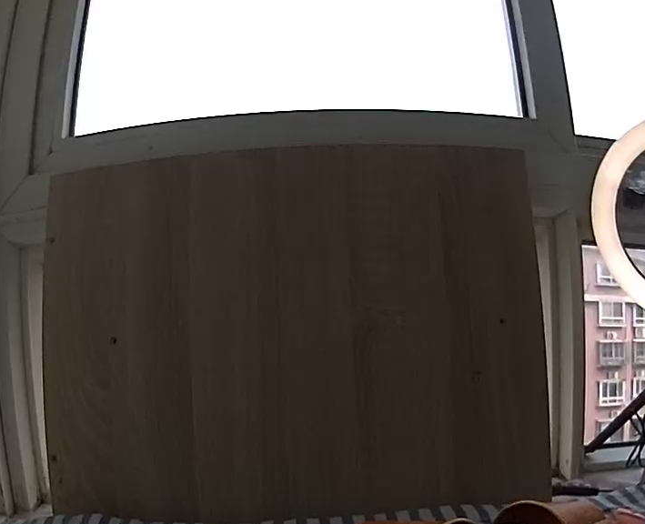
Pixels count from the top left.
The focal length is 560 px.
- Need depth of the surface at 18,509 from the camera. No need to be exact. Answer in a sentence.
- The surface at 18,509 has a depth from the camera of 23 in.
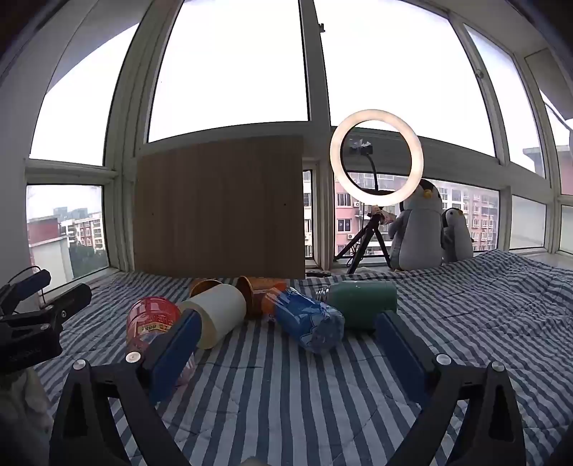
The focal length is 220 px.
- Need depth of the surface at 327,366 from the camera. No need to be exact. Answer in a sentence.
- The surface at 327,366 has a depth from the camera of 9 in.
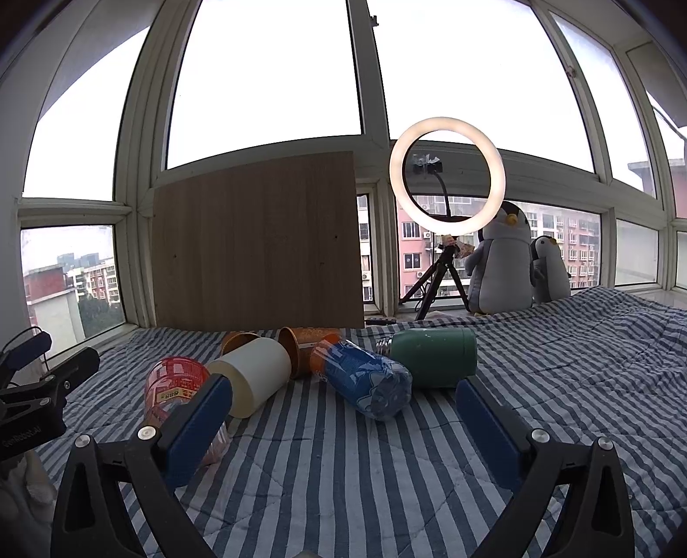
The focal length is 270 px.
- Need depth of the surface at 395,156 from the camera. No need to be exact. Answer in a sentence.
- The surface at 395,156 has a depth from the camera of 22 in.
